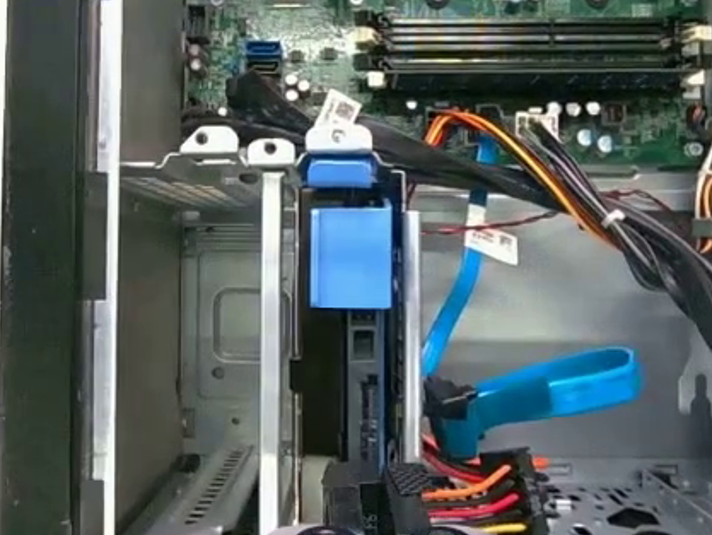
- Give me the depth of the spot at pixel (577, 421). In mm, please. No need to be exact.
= 336
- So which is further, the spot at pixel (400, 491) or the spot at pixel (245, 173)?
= spot at pixel (245, 173)
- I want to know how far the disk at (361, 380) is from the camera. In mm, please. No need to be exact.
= 182
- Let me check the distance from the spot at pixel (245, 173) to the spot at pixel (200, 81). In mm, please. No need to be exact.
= 141
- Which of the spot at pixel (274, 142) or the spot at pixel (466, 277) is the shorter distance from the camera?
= spot at pixel (274, 142)
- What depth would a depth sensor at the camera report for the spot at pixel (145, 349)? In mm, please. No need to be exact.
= 263
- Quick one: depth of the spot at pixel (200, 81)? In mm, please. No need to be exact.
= 315
